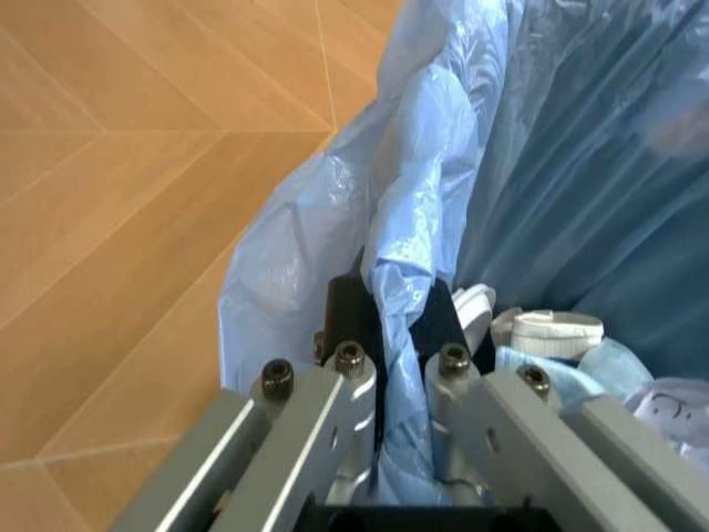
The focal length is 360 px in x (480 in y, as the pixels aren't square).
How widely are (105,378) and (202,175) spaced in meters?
0.27

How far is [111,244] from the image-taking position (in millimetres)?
517

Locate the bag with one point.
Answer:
(321, 233)

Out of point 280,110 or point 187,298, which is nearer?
point 187,298

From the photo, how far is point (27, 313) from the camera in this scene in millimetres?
461

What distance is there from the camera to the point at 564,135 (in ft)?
0.63

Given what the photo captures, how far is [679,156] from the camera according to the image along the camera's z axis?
174 millimetres

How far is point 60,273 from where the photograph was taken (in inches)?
19.28

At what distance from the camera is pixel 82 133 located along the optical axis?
1.942ft

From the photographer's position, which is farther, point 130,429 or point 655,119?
point 130,429

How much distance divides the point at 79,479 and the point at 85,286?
190 millimetres

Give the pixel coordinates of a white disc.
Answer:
(559,329)

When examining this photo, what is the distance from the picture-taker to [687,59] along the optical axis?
160mm

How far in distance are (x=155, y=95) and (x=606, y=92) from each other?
0.70 m

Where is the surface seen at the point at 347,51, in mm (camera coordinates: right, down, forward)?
(-13, -357, 796)

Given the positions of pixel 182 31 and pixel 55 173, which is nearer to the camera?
pixel 55 173

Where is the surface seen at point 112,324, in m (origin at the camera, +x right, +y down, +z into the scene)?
(-0.315, 0.055, 0.471)

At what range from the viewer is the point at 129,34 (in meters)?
0.71

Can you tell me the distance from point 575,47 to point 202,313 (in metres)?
0.47
